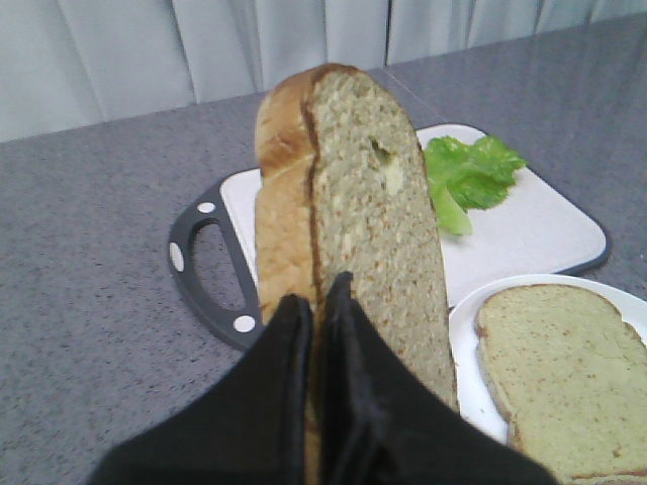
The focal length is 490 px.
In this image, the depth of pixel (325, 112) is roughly 137 millimetres.
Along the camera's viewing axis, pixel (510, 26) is 781 millimetres out.
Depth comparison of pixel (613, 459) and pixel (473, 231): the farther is pixel (473, 231).
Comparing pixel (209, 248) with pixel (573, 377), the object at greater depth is pixel (209, 248).
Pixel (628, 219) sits 456 millimetres from the camera.
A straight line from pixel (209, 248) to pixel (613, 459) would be 328 millimetres long.
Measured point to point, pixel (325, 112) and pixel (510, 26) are 757 millimetres apart.
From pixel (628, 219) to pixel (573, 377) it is 215 millimetres.
